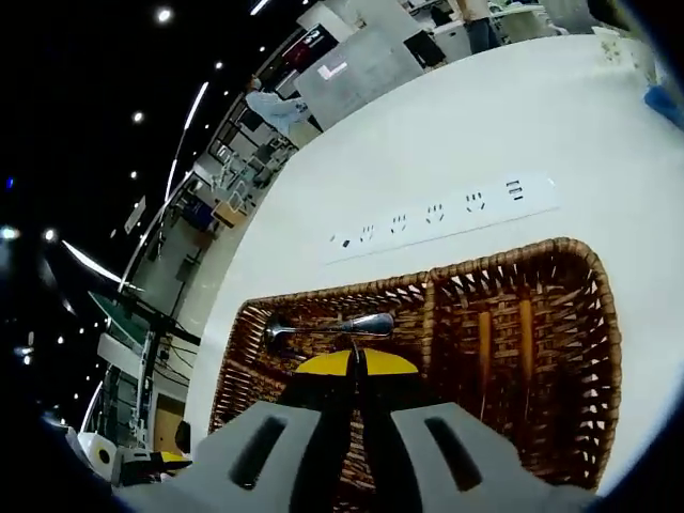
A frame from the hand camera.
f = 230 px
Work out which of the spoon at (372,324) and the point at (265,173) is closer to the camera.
The spoon at (372,324)
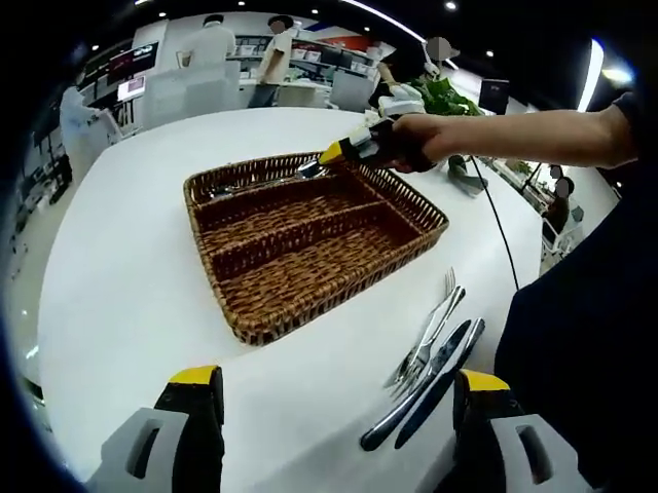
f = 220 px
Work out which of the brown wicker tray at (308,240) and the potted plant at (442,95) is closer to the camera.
The brown wicker tray
